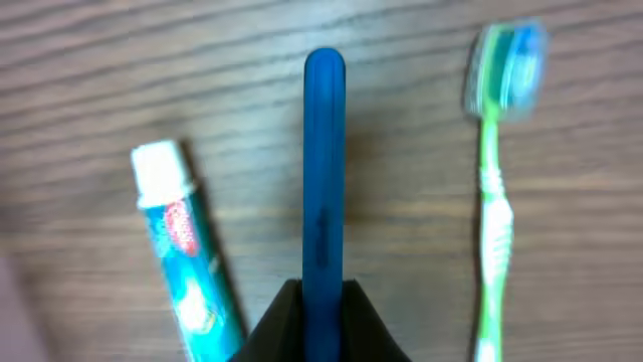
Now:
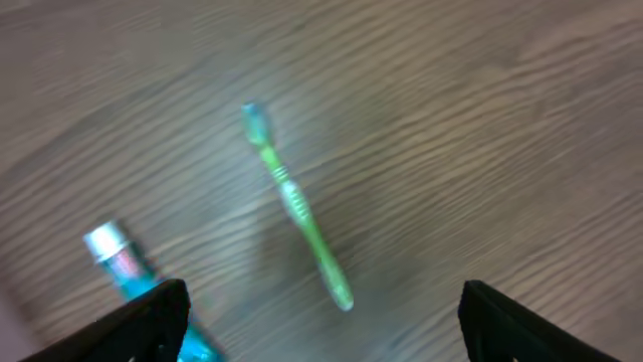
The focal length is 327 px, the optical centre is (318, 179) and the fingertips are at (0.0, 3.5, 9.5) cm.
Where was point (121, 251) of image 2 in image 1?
[177, 202]
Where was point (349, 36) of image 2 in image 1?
out of view
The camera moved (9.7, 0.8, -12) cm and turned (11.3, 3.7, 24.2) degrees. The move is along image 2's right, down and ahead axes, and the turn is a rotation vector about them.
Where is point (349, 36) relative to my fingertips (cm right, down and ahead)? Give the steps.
Match in image 1: out of view, so can't triangulate
Depth by eye ≈ 28.0 cm
Right of the camera = (x - centre x) · depth / focal length = (349 - 318) · 28.0 / 327 = 2.7 cm
Down from the camera = (y - centre y) · depth / focal length = (36 - 179) · 28.0 / 327 = -12.2 cm
From the fingertips = (right, down, depth) - fingertips = (2.7, -12.2, 28.0) - (0.0, 3.5, 9.5) = (2.7, -15.7, 18.5) cm
Between the fingers? no
